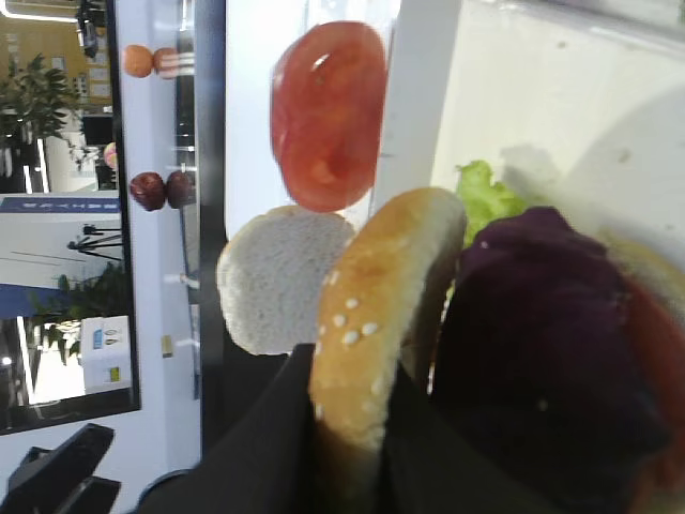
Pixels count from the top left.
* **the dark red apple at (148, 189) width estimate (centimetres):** 7.0
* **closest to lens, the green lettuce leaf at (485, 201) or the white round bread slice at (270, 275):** green lettuce leaf
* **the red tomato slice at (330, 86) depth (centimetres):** 22.8
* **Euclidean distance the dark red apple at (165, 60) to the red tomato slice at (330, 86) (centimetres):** 109.9
